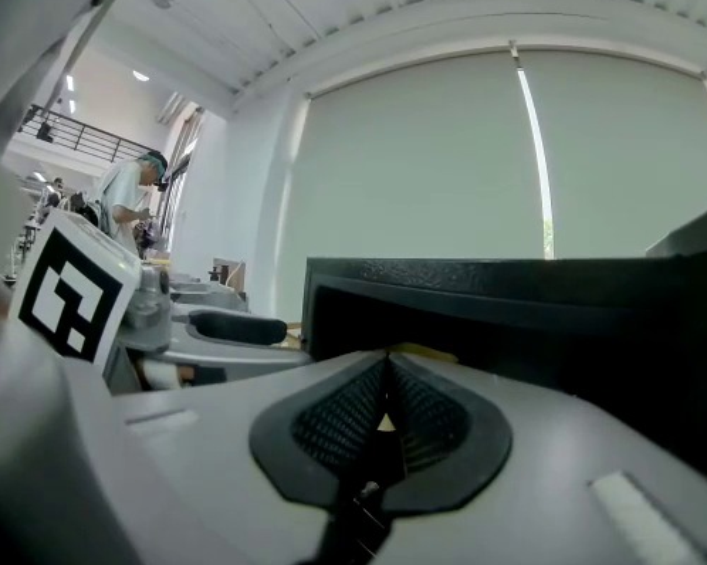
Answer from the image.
In terms of depth, which comes first from the camera: the spot at (193,200) or the spot at (328,95)? Reply in plain English.
Answer: Weighing the spot at (193,200) against the spot at (328,95) for camera distance, the nearer is the spot at (328,95).
What distance is the spot at (207,227) from the camera at? Reply in plain English.
Answer: The camera is separated from the spot at (207,227) by 6.6 feet.
Which one is deeper in the image, the spot at (415,114) or the spot at (484,118)? Reply in plain English.
Answer: From the camera's viewpoint, the farther of the spot at (484,118) and the spot at (415,114) is the spot at (415,114).
What distance is the spot at (446,127) from the camera at? Reply in plain English.
Answer: The spot at (446,127) appears at a camera distance of 3.2 feet.
How far back from the lens is the spot at (266,196)? Reply in plain English.
Answer: In camera coordinates, the spot at (266,196) has a depth of 4.9 feet.
